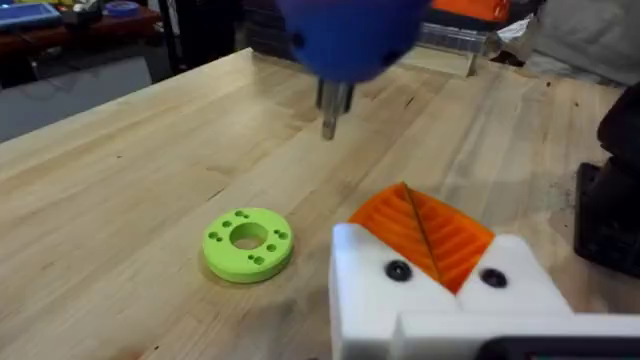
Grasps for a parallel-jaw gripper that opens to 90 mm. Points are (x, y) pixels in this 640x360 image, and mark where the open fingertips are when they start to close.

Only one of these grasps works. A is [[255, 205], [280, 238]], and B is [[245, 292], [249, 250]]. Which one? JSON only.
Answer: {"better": "B", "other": "finger_hits_object"}

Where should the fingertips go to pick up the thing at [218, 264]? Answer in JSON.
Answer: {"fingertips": [[252, 247], [301, 241]]}

